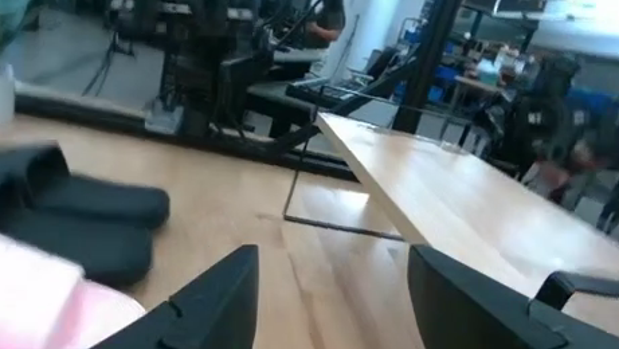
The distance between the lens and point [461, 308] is 79 millimetres.
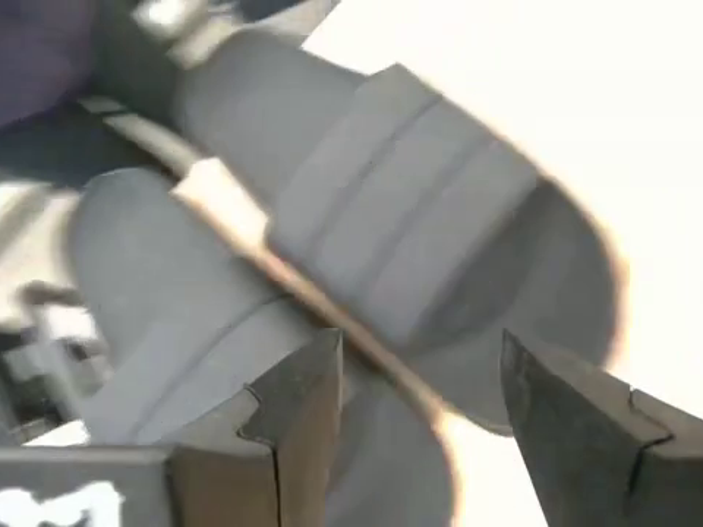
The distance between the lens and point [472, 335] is 165 millimetres.
